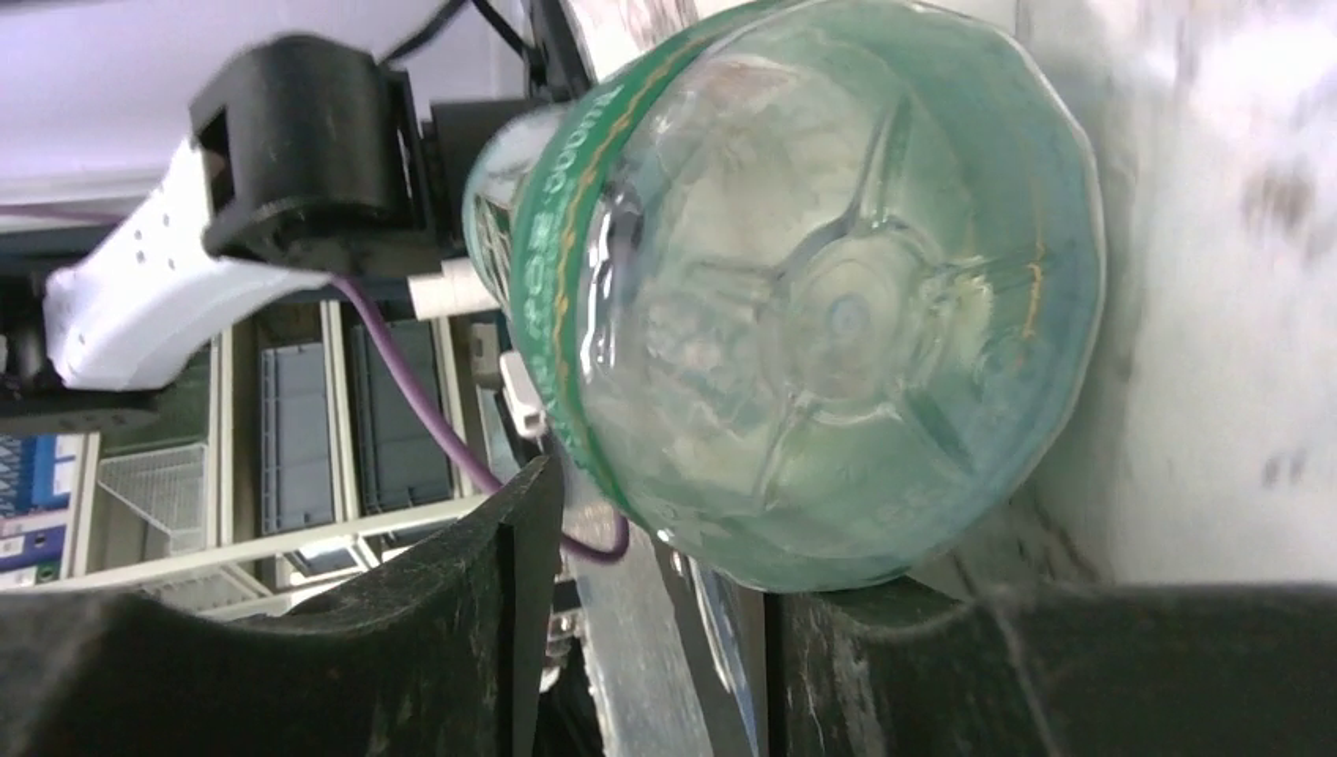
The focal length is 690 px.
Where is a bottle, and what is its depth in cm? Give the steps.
Position in the image: (804, 240)
Opposite edges: (576, 460), (1061, 102)
Span in the image = sqrt((1061 - 576)^2 + (460 - 102)^2) = 603 px
True span ≈ 6.7 cm
Depth = focal length * true span / span in the image = 690 * 6.7 / 603 = 7.7 cm
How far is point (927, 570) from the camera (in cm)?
12.3
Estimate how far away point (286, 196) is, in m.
0.242
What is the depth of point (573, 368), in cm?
7.8
